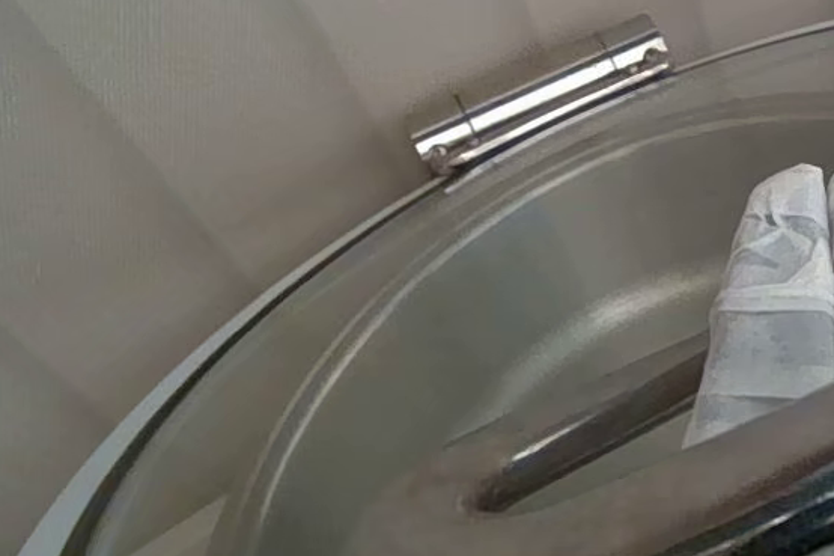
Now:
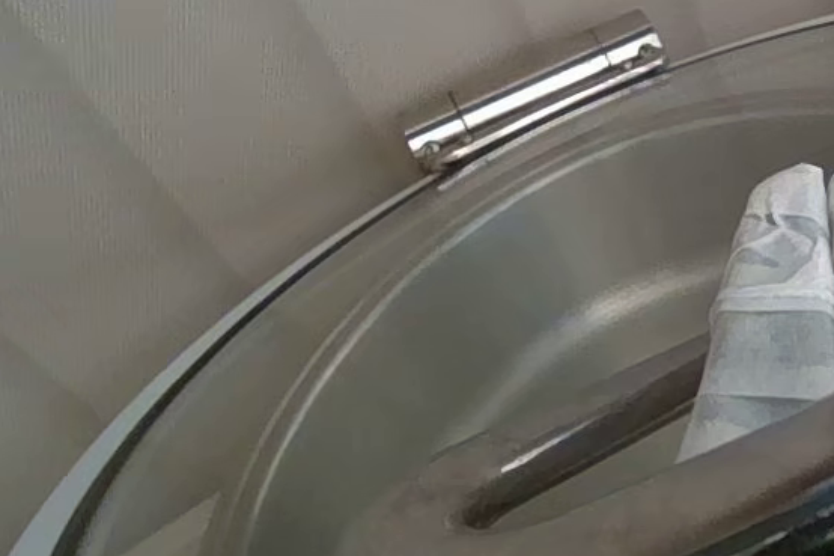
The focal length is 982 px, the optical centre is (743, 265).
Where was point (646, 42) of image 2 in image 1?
[652, 47]
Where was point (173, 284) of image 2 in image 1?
[181, 285]
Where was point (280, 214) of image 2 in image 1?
[287, 216]
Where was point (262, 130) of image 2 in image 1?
[270, 132]
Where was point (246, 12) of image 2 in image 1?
[254, 15]
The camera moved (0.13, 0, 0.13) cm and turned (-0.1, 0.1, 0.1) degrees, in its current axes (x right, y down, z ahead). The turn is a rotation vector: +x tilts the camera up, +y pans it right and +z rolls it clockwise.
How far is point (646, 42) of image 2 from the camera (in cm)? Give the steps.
In image 1: (652, 47)
Lens distortion: small
With the camera's turn undone = (652, 47) rotated by (0.1, -0.1, -0.1) degrees = (650, 45)
Shift in x = 650 - 646 = 4 px, too small to triangulate
Depth by eye: about 41.6 cm
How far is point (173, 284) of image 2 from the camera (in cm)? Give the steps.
In image 1: (181, 285)
Lens distortion: small
With the camera's turn undone = (181, 285) rotated by (0.1, -0.1, -0.1) degrees = (179, 284)
Shift in x = 179 - 173 = 6 px, too small to triangulate
Depth by eye: about 40.0 cm
